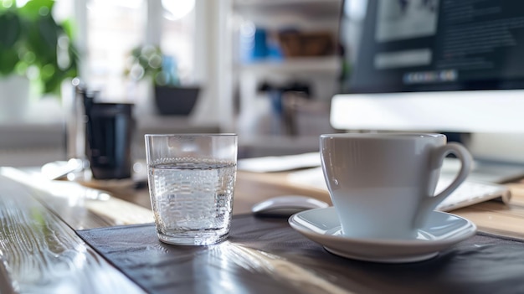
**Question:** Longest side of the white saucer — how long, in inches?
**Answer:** Around 5.3 inches.

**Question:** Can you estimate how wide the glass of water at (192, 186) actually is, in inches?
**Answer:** Around 2.8 inches.

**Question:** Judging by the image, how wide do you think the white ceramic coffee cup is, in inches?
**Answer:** Around 4.3 inches.

